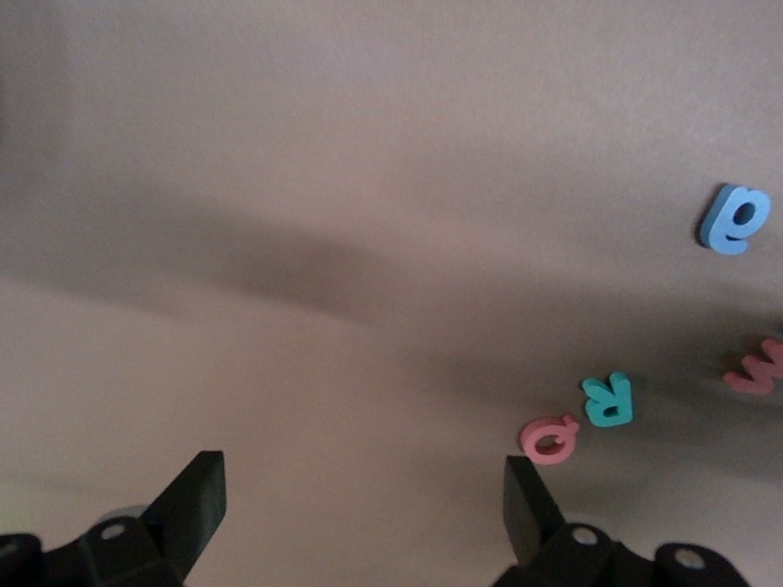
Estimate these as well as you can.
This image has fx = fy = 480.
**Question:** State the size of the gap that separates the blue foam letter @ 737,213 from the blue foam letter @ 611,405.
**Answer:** Approx. 3.3 inches.

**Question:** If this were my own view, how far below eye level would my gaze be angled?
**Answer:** Approx. 65 degrees.

